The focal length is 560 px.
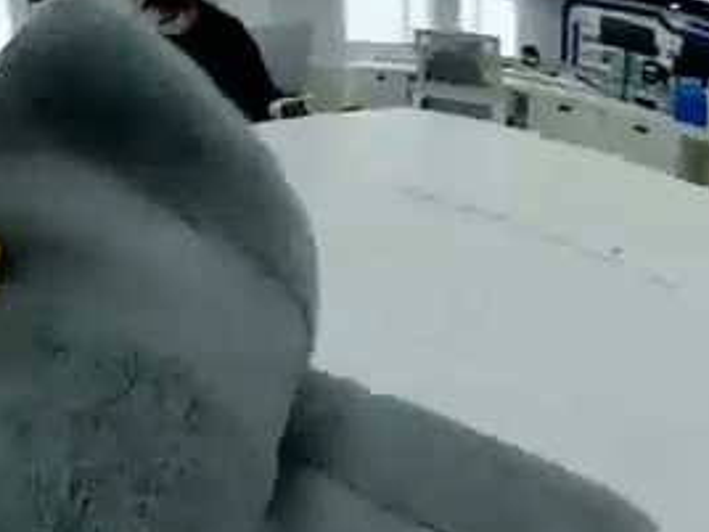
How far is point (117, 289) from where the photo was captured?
100mm

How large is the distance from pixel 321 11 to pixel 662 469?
4266 mm

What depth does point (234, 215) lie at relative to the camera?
0.124 metres

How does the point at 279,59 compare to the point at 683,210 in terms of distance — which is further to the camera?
the point at 279,59

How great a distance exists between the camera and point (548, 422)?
226 millimetres

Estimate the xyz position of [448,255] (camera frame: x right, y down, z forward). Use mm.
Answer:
(67, -9, 400)

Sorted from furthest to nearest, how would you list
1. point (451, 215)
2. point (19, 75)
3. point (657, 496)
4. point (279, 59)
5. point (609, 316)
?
point (279, 59), point (451, 215), point (609, 316), point (657, 496), point (19, 75)

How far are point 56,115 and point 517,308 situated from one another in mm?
282

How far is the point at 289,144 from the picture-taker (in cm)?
79.0

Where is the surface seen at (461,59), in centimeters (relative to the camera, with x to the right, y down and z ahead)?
(52.9, -105.4, 262.5)

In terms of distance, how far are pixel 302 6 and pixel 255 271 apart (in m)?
4.149

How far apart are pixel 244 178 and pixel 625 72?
5.888 meters

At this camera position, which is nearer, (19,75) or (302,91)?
(19,75)

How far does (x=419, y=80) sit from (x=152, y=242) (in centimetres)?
284.2

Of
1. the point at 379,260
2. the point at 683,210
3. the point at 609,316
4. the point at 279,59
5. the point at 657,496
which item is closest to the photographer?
the point at 657,496

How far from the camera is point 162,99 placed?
11.0 centimetres

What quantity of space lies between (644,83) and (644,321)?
224.49 inches

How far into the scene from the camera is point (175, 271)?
109 mm

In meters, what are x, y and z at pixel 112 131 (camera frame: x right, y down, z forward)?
(-0.048, -0.030, 0.106)

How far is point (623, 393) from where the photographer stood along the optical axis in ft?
0.826

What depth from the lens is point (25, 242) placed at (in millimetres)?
94

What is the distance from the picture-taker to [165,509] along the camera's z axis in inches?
3.49

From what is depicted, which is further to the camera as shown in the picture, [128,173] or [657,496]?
[657,496]
